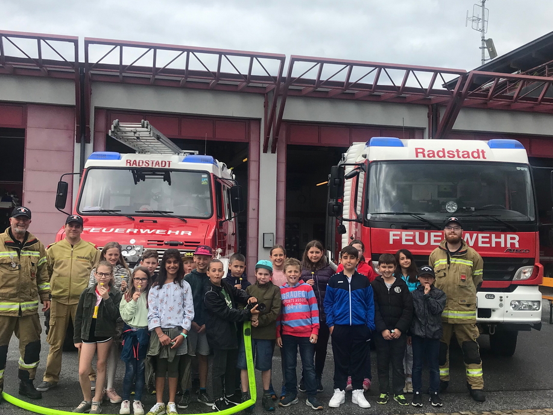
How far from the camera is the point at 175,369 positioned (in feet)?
15.9

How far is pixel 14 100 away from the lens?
13433 millimetres

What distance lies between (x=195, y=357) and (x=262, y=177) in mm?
9526

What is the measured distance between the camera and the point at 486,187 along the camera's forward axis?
22.2ft

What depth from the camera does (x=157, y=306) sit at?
480 cm

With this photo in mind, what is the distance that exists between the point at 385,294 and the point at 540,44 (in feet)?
66.0

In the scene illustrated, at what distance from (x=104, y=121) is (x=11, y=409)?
10.2 meters

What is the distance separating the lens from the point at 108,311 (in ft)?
15.8

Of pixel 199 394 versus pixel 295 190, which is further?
pixel 295 190

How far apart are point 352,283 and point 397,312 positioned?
54 centimetres

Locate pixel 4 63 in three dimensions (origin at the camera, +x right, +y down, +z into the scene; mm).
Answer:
(-6564, -3469, 12862)

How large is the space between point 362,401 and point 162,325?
79.6 inches

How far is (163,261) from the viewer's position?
193 inches

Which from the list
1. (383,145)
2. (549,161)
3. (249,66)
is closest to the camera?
(383,145)

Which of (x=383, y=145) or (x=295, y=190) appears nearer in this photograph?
(x=383, y=145)

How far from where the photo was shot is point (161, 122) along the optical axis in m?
14.2

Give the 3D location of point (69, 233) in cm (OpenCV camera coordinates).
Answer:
(-214, 27, 549)

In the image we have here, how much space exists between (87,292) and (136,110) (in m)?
9.91

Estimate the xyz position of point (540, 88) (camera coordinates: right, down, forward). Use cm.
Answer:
(898, -403, 1823)

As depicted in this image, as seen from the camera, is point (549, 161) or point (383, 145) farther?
point (549, 161)

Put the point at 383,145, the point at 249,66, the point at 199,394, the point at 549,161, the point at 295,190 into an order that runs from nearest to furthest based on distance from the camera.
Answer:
the point at 199,394
the point at 383,145
the point at 249,66
the point at 549,161
the point at 295,190

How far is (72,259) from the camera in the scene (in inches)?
216

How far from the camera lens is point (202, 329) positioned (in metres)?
4.94
